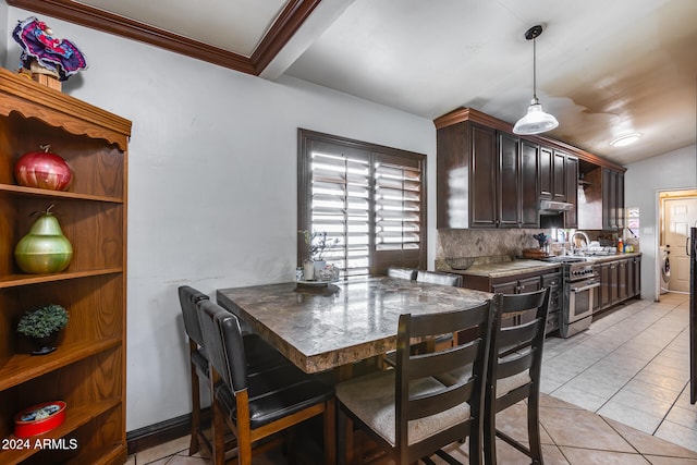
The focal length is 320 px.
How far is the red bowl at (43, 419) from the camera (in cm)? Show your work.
Opposite edges: (14, 428), (65, 410)
Real size ≈ 24.6 cm
Size in pixels = √((65 − 14)² + (428 − 410)²) = 54 px
Depth = focal length × real size / size in pixels = 320 × 24.6 / 54 = 145.8 cm
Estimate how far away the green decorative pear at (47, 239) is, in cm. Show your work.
Opposite edges: (49, 205), (49, 274)
Real size ≈ 30.6 cm
Size in pixels = 274 − 205 = 69 px
Depth = focal length × real size / size in pixels = 320 × 30.6 / 69 = 141.9 cm
